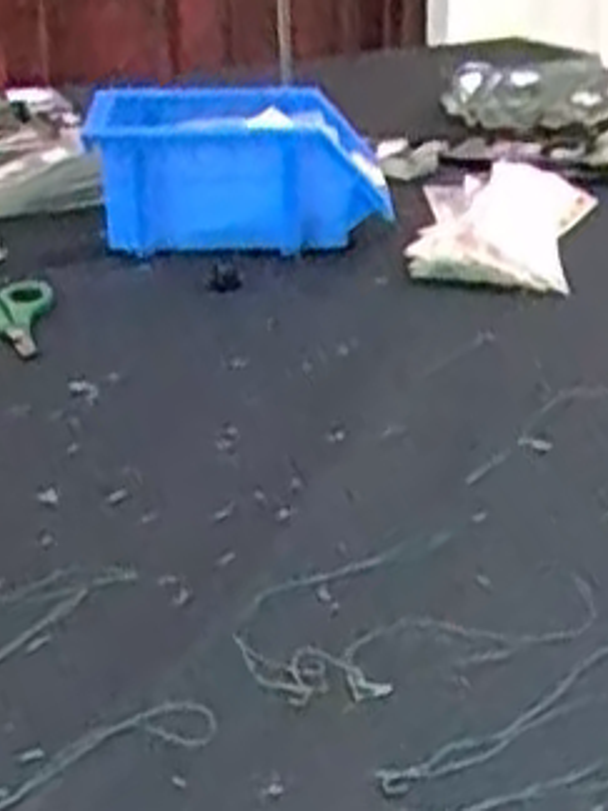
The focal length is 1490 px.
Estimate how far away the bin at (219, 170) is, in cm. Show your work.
Edge pixels: (99, 172), (379, 168)
Actual size ≈ 17.3 cm
Apparent size = √((379 - 99)² + (172 - 168)²) = 280 px
Depth = focal length × actual size / apparent size = 1490 × 17.3 / 280 = 92.1 cm
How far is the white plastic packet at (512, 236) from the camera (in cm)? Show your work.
Edge pixels: (429, 204), (597, 204)
Actual size ≈ 10.5 cm
Apparent size = 597 - 429 = 168 px
Depth = focal length × actual size / apparent size = 1490 × 10.5 / 168 = 93.1 cm
